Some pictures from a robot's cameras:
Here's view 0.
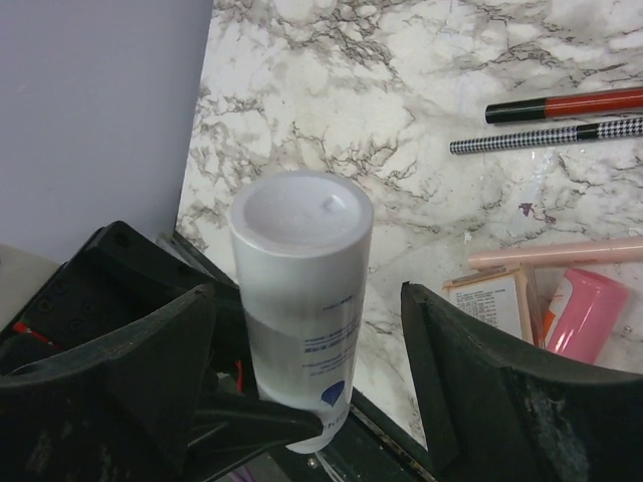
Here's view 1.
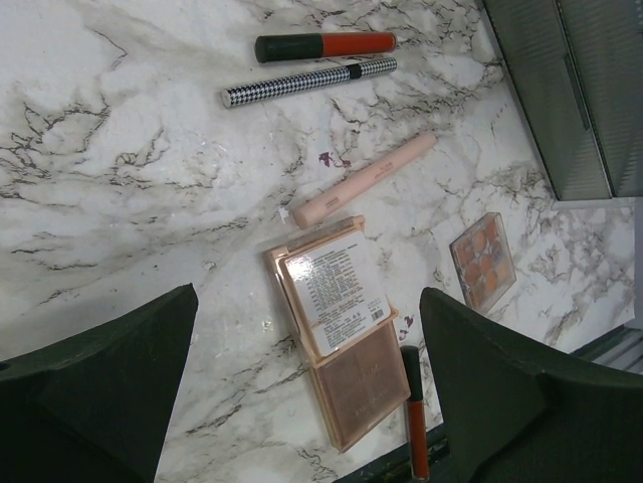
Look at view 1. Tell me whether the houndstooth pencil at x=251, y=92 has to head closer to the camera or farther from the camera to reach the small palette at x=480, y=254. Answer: farther
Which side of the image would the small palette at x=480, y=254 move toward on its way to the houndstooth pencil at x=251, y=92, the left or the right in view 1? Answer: left
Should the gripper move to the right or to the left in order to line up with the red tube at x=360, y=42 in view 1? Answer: right
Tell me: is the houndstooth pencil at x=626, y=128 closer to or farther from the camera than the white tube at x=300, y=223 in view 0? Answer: farther
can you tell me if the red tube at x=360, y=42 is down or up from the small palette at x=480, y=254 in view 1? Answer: up
